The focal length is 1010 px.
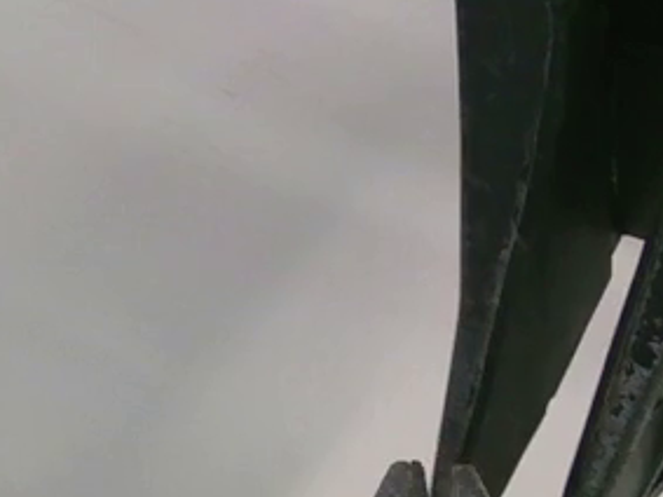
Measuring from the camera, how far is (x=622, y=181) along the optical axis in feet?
0.591

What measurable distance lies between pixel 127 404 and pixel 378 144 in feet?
0.679

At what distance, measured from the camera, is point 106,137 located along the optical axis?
1.526 ft

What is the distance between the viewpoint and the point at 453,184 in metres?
0.478

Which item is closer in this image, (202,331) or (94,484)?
(94,484)

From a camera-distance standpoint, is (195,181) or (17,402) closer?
(17,402)

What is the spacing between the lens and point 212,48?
1.783 ft

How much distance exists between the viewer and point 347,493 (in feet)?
1.056

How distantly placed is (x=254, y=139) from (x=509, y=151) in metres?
0.335

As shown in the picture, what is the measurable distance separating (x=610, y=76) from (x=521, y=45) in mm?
25

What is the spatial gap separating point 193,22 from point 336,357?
259 millimetres

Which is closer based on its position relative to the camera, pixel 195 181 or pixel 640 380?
pixel 640 380

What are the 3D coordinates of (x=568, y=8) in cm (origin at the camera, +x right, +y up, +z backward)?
(3.4, 3.4, -14.6)

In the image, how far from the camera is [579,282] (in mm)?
181

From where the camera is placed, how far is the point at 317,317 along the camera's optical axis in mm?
389

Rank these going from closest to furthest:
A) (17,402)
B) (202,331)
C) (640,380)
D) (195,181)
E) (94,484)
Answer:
1. (640,380)
2. (94,484)
3. (17,402)
4. (202,331)
5. (195,181)

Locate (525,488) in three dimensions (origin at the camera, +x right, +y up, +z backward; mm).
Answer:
(66, -82, -333)

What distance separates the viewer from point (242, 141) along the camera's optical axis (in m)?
0.478

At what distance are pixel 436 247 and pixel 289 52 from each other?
169 millimetres

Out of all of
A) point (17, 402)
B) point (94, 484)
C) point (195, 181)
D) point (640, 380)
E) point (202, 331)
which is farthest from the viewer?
point (195, 181)

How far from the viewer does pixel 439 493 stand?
0.129 metres

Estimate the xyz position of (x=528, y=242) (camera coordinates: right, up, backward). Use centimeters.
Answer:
(3.2, 0.1, -16.0)
